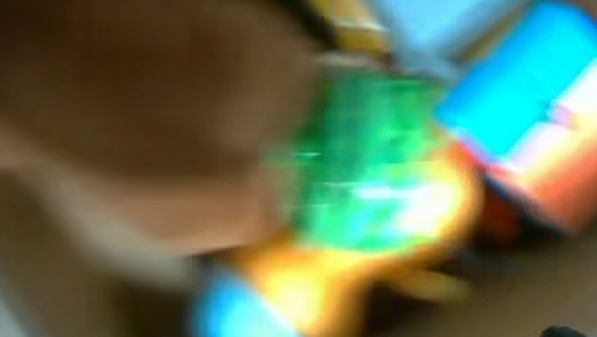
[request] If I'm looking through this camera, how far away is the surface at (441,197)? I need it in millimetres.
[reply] 209
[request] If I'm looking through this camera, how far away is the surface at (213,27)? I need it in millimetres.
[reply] 178
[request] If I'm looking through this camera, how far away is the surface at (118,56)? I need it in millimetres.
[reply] 176
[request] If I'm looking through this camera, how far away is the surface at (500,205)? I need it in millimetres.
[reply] 242
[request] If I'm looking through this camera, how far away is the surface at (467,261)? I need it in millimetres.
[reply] 254
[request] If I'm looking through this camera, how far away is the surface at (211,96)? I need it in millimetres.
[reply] 178
